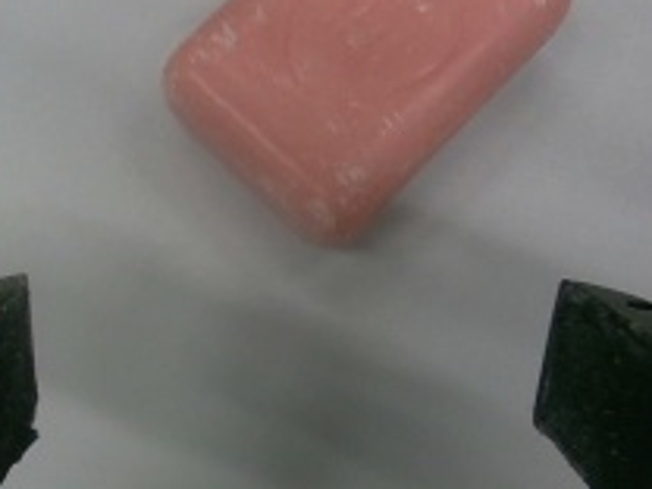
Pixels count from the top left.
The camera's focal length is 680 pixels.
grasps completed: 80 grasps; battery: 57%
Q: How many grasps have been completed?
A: 80 grasps
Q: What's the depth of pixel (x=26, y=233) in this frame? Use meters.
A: Roughly 0.152 meters from the viewpoint.
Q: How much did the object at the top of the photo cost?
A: Can't tell from the photo
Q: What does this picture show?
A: It shows a pink, soap-like bar with whitish scuffs on a light grey surface, seen between two dark gripper fingers.
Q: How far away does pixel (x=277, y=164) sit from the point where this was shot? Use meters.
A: 0.134 meters.
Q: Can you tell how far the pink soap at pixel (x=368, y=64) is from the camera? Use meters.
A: The camera is 0.138 meters from the pink soap at pixel (x=368, y=64).
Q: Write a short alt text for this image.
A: A pink bar with rounded corners lies on a pale surface, with dark gripper fingers at the left and right edges.
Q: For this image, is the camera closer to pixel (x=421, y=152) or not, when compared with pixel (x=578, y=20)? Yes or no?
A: Yes.
